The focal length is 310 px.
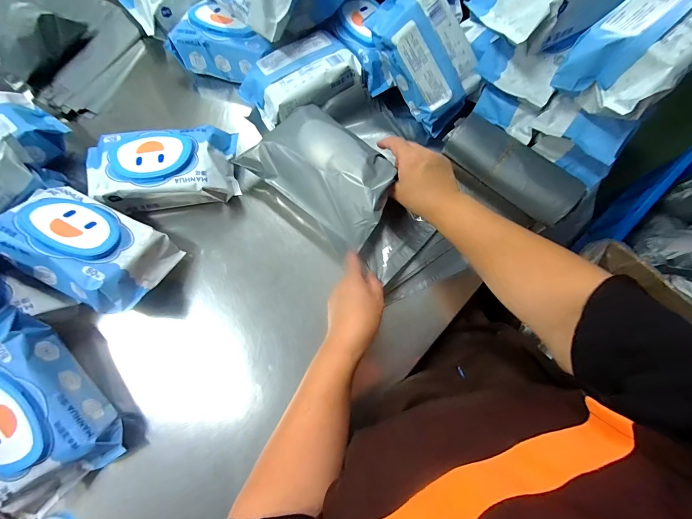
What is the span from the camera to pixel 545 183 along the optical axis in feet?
1.466

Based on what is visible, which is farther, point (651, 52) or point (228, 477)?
point (228, 477)

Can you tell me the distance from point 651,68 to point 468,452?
0.408 meters

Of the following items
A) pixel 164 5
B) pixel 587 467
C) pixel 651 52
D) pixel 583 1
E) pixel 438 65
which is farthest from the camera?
pixel 164 5

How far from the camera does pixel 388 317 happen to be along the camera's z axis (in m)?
0.439

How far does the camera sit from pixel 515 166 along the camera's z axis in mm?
452

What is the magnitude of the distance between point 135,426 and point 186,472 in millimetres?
91

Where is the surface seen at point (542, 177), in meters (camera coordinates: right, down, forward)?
(0.286, -0.119, 0.449)

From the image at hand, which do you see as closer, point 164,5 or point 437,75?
point 437,75

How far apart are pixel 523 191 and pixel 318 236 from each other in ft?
1.024

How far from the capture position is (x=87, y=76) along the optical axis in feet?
1.721

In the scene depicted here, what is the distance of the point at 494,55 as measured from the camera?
42.4 cm

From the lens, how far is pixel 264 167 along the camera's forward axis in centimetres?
44.8

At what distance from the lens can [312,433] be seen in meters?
0.305

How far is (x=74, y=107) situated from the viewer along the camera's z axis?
0.507 meters

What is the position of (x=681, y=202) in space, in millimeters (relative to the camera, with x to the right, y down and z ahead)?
(956, -162, 879)

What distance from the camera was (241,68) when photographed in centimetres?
50.8

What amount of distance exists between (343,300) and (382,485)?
7.26 inches

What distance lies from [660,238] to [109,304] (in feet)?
3.821

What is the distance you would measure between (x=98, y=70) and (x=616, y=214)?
4.095 feet

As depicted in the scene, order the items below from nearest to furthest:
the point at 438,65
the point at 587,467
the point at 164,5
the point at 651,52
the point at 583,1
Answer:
the point at 587,467 < the point at 651,52 < the point at 583,1 < the point at 438,65 < the point at 164,5

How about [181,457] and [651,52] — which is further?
[181,457]

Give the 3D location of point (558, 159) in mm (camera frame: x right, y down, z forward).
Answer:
(318, -151, 462)
